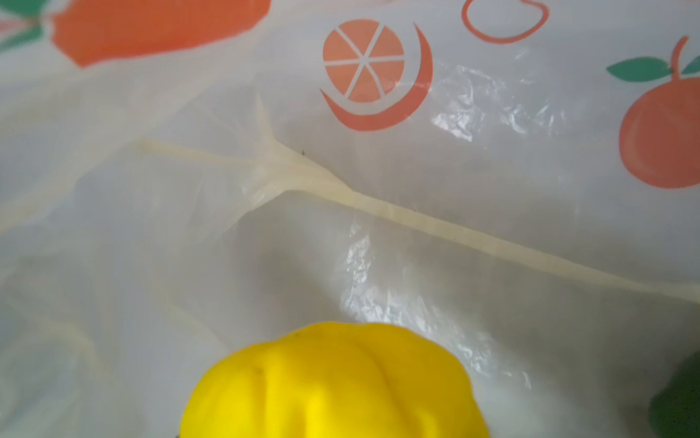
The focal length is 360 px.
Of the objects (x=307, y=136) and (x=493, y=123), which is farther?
(x=307, y=136)

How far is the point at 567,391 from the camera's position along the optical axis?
0.176m

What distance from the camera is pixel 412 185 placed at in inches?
8.43

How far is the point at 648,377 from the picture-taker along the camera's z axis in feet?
0.557

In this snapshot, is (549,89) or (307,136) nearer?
(549,89)

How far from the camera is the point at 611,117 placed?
0.195 metres

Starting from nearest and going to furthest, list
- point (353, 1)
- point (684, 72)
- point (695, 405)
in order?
point (695, 405)
point (684, 72)
point (353, 1)

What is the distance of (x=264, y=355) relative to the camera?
0.068 meters

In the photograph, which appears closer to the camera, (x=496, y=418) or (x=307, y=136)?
(x=496, y=418)

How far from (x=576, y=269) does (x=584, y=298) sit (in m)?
0.014

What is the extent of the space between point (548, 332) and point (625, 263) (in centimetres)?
4.8

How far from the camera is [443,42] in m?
0.226

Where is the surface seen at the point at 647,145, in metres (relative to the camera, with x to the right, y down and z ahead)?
(0.149, -0.035, 0.188)

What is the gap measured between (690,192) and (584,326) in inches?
3.07

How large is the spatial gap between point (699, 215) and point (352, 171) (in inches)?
6.78

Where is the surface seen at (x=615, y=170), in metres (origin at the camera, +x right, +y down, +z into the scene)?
(0.134, -0.023, 0.190)

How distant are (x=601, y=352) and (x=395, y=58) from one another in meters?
0.189

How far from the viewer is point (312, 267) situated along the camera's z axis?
8.61 inches

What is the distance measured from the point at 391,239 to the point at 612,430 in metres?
0.130

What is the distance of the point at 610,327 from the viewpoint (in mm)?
177

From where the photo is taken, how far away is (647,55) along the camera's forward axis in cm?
19.7

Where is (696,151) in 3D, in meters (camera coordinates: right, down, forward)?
(0.167, -0.031, 0.183)

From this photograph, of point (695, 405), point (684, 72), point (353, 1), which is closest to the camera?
point (695, 405)
